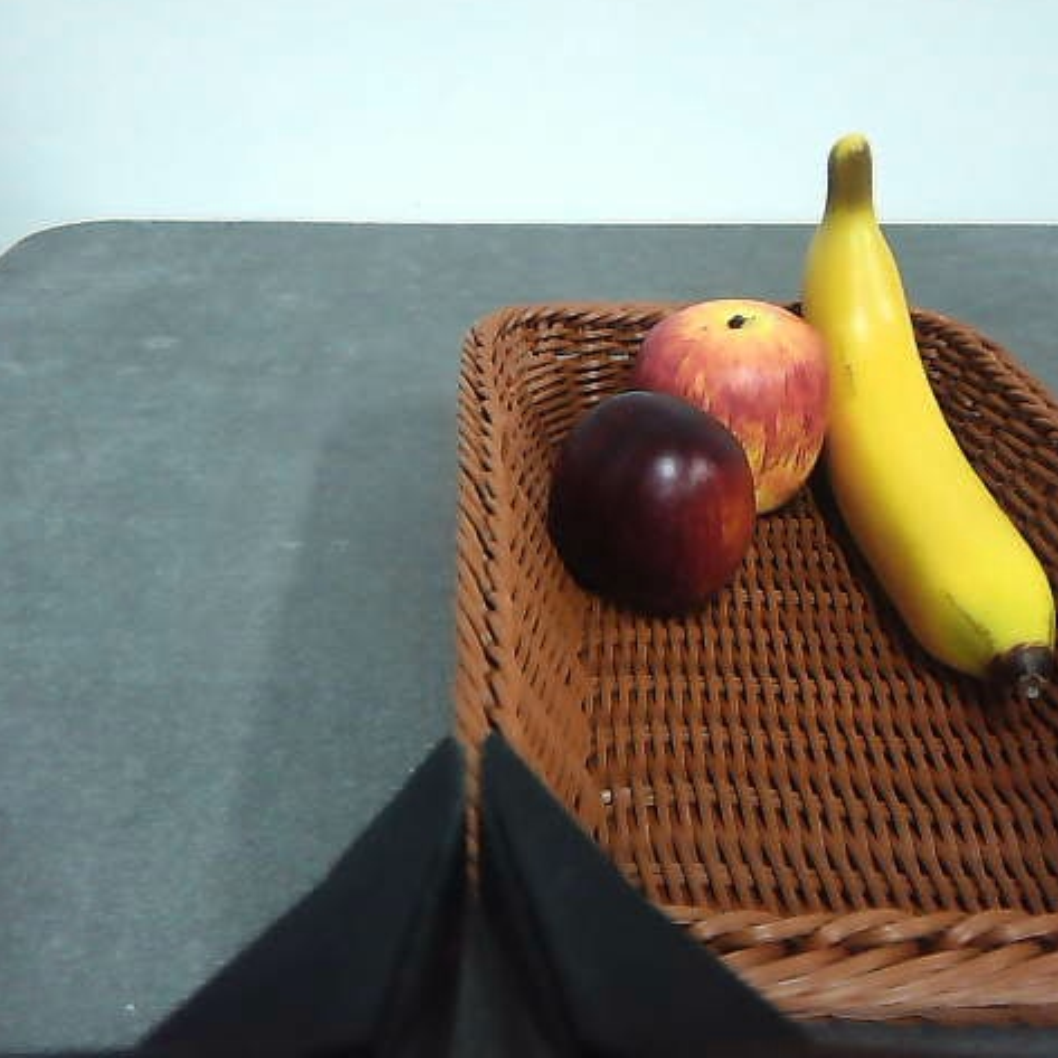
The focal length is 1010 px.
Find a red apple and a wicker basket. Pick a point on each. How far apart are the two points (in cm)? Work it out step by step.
Red apple: pixel (741, 359), depth ~ 33.1 cm
Wicker basket: pixel (895, 839), depth ~ 25.2 cm
Offset in the image plane ~ 13.3 cm
Depth offset = 33.1 - 25.2 = 7.9 cm
Total distance = sqrt(offset in the image plane**2 + depth offset**2) = sqrt(13.3**2 + 7.9**2) = 15.5 cm
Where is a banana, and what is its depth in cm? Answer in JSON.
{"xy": [960, 575], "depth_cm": 28.5}
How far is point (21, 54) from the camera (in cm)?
64.1
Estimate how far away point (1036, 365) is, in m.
0.501
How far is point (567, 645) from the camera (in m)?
0.296
